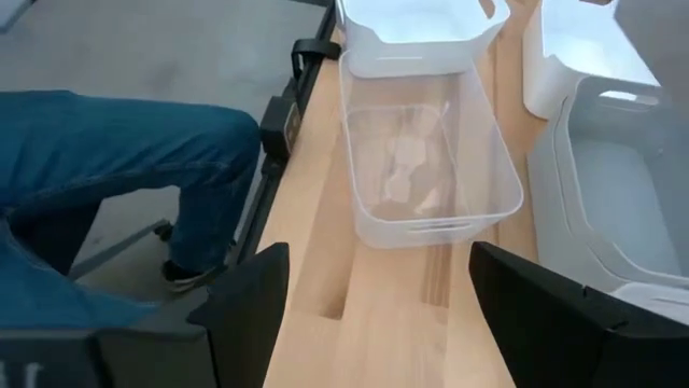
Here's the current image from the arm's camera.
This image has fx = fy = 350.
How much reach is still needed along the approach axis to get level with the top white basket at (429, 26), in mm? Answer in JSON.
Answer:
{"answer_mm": 408}
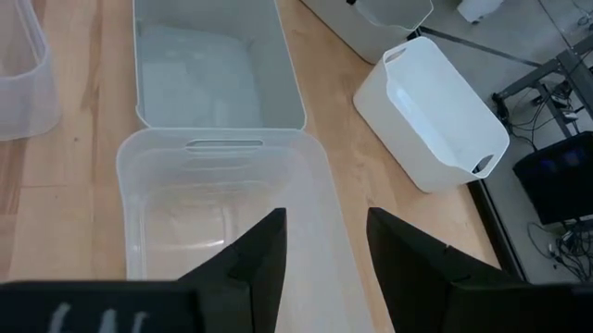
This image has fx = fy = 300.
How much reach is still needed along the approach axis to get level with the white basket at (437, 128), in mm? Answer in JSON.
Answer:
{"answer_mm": 373}
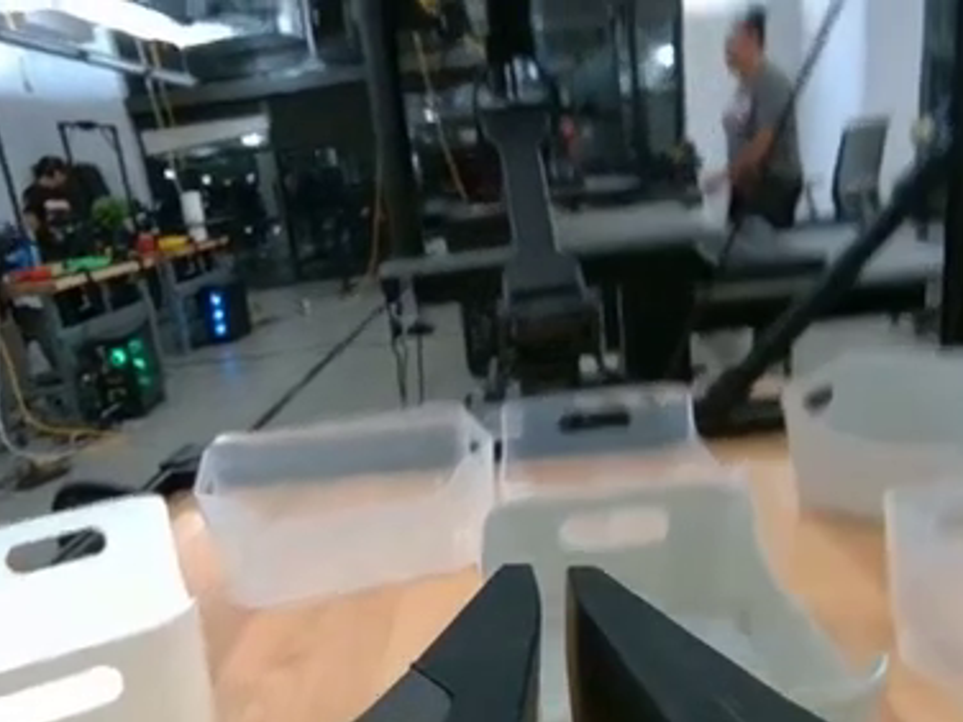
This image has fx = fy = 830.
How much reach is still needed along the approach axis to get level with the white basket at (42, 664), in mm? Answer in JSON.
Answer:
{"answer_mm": 183}
